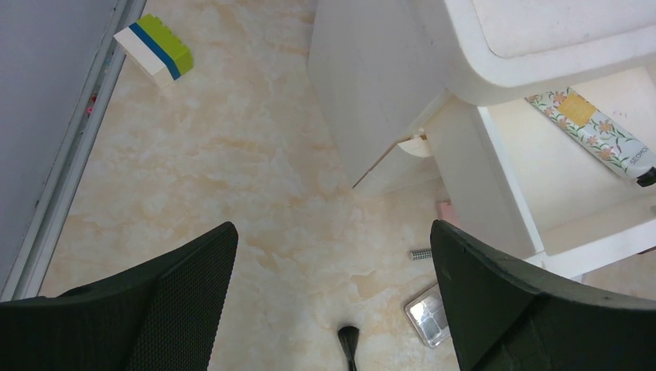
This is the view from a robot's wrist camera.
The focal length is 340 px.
Which way is the drawer box located at (x=543, y=202), left or right of the gripper jaws?
Right

Advance the TCP 2 inches along its approach direction: would it remain short of the white floral tube?
Yes

From the jaws, how far left or right is the white floral tube (inches)?
Right: 8.3 inches

